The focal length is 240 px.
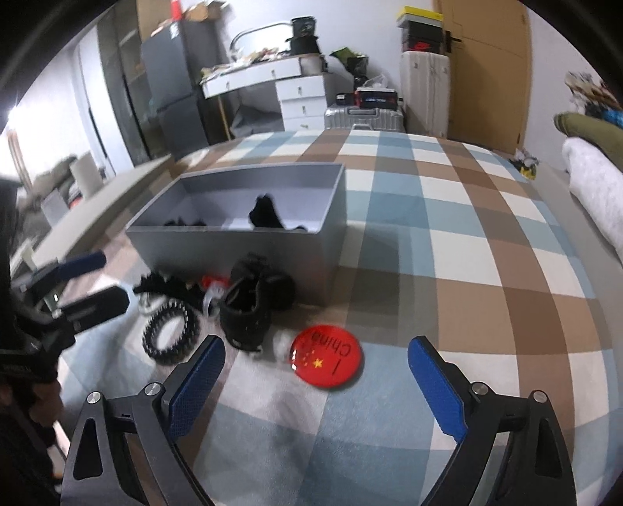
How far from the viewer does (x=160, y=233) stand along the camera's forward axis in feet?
0.495

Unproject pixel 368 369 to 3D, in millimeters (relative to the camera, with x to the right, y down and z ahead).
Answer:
(30, 59, 132)

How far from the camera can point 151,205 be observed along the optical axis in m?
0.187

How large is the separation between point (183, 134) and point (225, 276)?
2174 millimetres

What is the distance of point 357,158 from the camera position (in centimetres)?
34.8

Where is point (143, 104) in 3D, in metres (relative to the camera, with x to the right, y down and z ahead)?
(-1.695, -1.615, 1.423)

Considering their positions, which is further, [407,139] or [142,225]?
[407,139]

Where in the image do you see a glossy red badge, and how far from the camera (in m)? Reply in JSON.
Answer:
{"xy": [328, 360], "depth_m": 0.132}

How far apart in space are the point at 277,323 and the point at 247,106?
224.4 cm

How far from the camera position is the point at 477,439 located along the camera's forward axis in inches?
1.66

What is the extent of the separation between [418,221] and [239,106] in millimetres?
2198

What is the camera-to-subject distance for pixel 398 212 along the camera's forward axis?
236mm

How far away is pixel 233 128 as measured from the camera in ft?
5.353

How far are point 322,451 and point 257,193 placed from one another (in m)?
0.218

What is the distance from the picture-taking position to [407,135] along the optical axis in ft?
1.418

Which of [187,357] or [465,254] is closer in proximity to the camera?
[187,357]

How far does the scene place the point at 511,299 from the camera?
0.148 m

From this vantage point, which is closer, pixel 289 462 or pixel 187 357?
pixel 289 462
